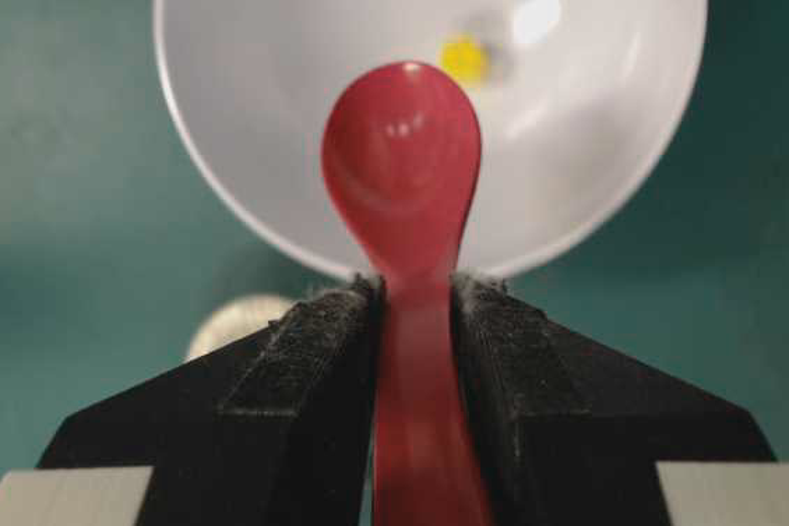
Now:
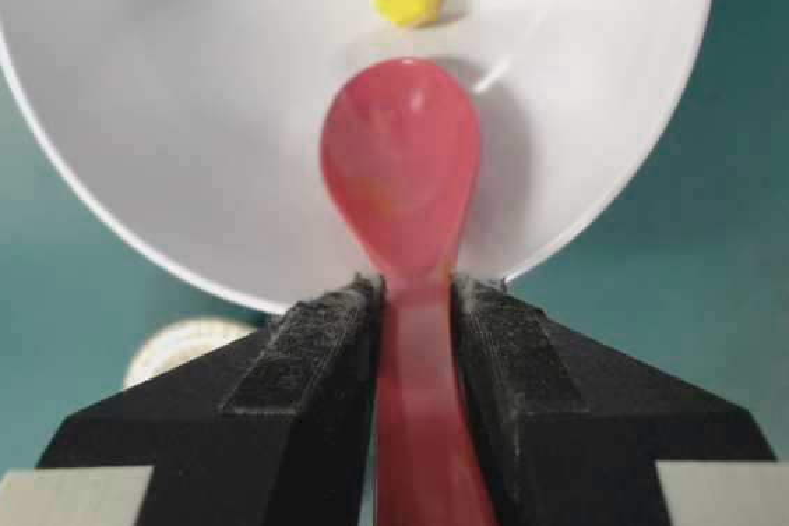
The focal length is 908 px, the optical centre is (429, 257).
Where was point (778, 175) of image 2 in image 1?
[736, 230]
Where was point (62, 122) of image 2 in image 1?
[196, 113]
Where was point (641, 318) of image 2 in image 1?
[619, 338]
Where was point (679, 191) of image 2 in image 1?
[657, 236]
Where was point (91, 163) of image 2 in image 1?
[213, 147]
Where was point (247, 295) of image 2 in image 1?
[321, 259]
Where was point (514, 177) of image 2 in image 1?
[533, 198]
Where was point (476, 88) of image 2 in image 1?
[508, 135]
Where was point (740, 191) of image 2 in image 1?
[705, 241]
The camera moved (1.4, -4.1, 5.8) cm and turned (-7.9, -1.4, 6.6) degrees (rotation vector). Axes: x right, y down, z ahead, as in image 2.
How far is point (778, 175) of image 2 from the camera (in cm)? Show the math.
Same point in image 1: (736, 230)
Lens distortion: small
Without the rotation = (736, 230) rotated by (7.9, 1.4, -6.6) degrees = (754, 65)
Shift in y = 65 - 175 = -110 px
Pixels from centre = 65 - 257 = -192 px
Depth = (focal length * move down - pixels from centre * move ahead) / shift = (908 * (-4.1) - (-192) * 5.8) / (-110) = (-3722.8 - (-1113.6)) / (-110) = -2609.2 / (-110) = 23.7 cm
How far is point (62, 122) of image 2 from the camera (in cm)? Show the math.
Same point in image 1: (196, 113)
Lens distortion: small
Without the rotation = (196, 113) rotated by (7.9, 1.4, -6.6) degrees = (190, 10)
Shift in x = 190 - 62 = 128 px
Pixels from centre = 190 - 429 = -239 px
Depth = (focal length * move right - pixels from centre * move ahead) / shift = (908 * 1.4 - (-239) * 5.8) / 128 = (1271.2 - (-1386.2)) / 128 = 2657.4 / 128 = 20.8 cm
